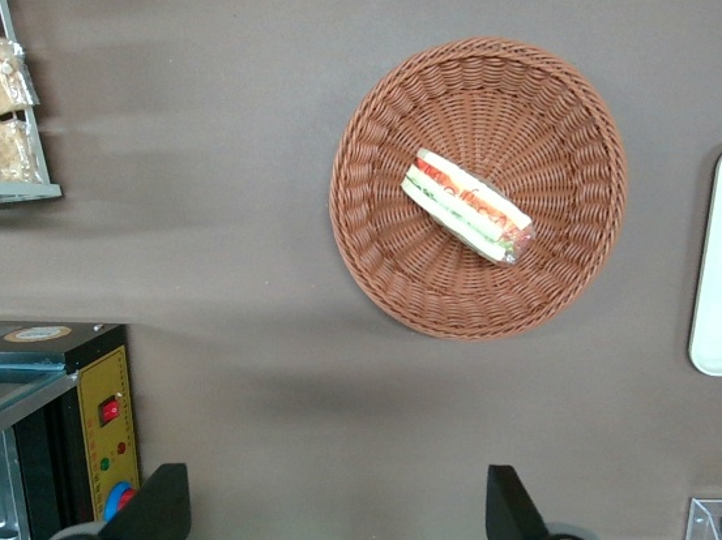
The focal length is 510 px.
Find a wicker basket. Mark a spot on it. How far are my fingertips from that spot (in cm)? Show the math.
Where the fingertips would meet: pixel (342, 472), depth ≈ 16.3 cm
Wicker basket: pixel (504, 108), depth ≈ 52.2 cm
Forward = object depth - fingertip depth = 52.2 - 16.3 = 35.9 cm
Right of the fingertips ≈ 14.1 cm
Down from the fingertips ≈ -26.1 cm
Total distance = √(forward² + right² + down²) = √(35.9² + 14.1² + (-26.1)²) = 46.6 cm
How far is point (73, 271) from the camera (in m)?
0.585
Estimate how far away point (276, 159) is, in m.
0.551
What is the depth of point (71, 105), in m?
0.543
